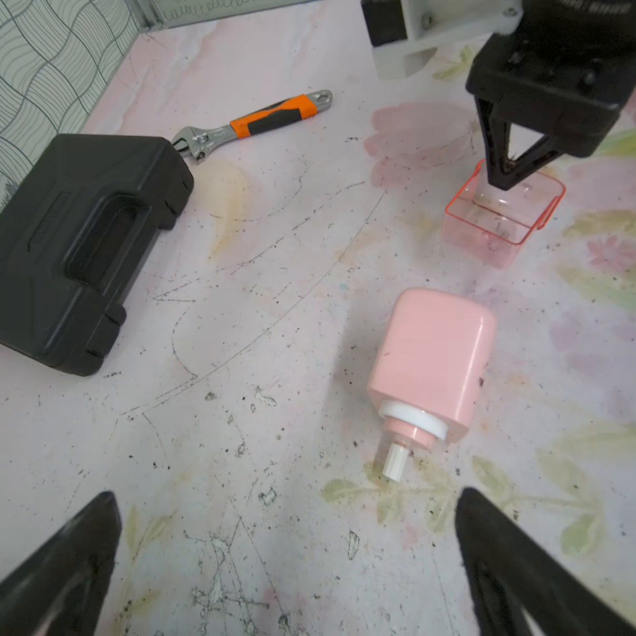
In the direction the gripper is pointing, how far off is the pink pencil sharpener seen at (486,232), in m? 0.218
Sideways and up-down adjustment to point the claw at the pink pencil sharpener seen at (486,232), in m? 0.159 right, 0.010 up
